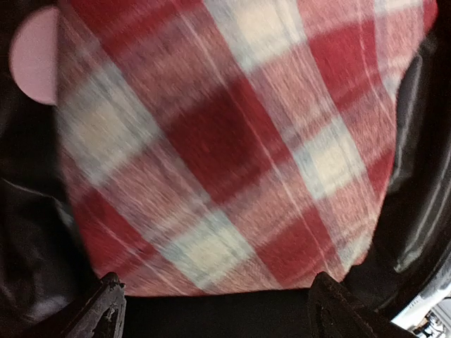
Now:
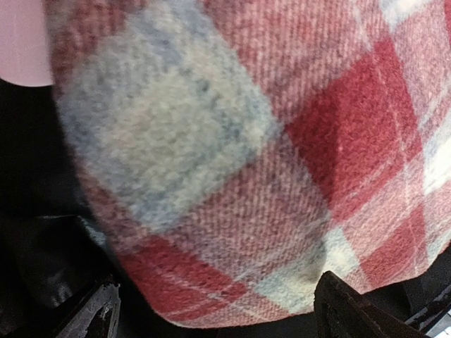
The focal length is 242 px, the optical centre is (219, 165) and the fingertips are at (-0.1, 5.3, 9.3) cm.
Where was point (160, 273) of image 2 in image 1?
[95, 221]
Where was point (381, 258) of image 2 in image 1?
[279, 251]
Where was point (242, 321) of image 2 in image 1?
[159, 287]
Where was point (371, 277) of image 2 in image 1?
[273, 269]
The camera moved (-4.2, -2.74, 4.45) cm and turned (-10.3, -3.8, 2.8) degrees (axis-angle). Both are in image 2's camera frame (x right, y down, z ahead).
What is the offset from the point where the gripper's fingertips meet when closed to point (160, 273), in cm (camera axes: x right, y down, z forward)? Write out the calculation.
In image 1: (95, 221)
Lens distortion: large, but it has little effect on this depth
With the camera's turn undone = (95, 221) rotated by (10.3, 3.8, -2.8) degrees = (119, 181)
Disparity in y = 181 - 273 = -92 px
Pixels from centre = 181 - 165 = 16 px
Depth = (focal length * move down - pixels from centre * move ahead) / disparity = (242 * (-2.74) - 16 * 4.45) / (-92) = (-663.08 - 71.2) / (-92) = -734.28 / (-92) = 8.0 cm
Right of the camera ~ -2.2 cm
Down from the camera ~ 3.9 cm
From the fingertips = (right, down, depth) - fingertips = (-2.2, 3.9, 8.0) - (-0.1, 5.3, 9.3) = (-2.1, -1.4, -1.3) cm
Would closing now pinch that exact spot? maybe
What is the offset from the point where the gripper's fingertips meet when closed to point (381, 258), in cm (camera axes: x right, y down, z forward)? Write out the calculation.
In image 1: (279, 251)
Lens distortion: too large to triangulate
Depth ~ 10.2 cm
Right of the camera ~ 8.6 cm
Down from the camera ~ 4.9 cm
From the fingertips = (right, down, depth) - fingertips = (8.6, 4.9, 10.2) - (-0.1, 5.3, 9.3) = (8.7, -0.4, 0.9) cm
Would closing now pinch that exact spot? no
